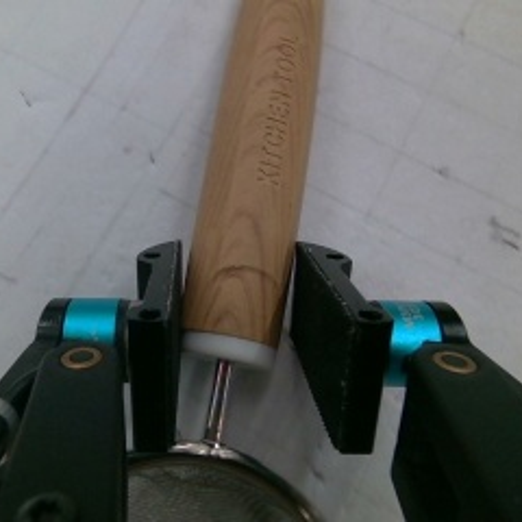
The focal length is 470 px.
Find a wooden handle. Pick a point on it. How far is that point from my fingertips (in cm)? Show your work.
Where the fingertips would meet: pixel (234, 292), depth ≈ 11.4 cm
Wooden handle: pixel (235, 286), depth ≈ 8.5 cm
Forward = object depth - fingertip depth = 8.5 - 11.4 = -2.9 cm
Right of the fingertips ≈ -0.2 cm
Down from the fingertips ≈ -0.3 cm
Total distance = sqrt(forward^2 + right^2 + down^2) = sqrt((-2.9)^2 + (-0.2)^2 + (-0.3)^2) = 2.9 cm
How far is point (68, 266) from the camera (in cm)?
11.4
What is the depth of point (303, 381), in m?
0.11
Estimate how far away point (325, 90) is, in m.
0.12
